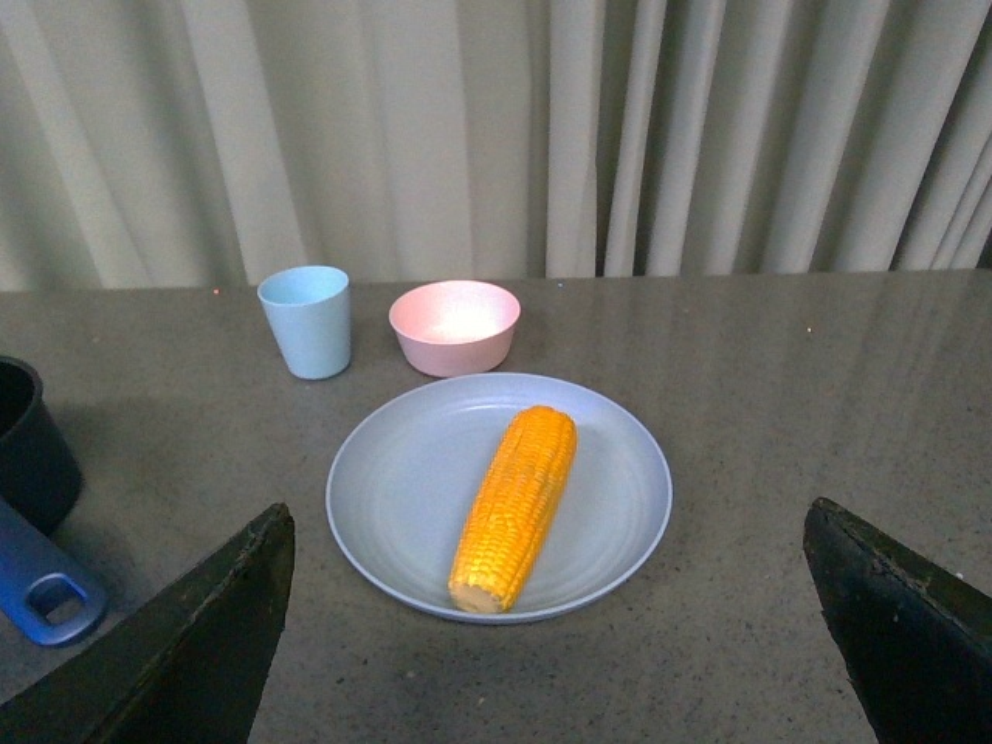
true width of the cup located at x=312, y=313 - 6.4 cm
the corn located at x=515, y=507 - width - 4.6 cm
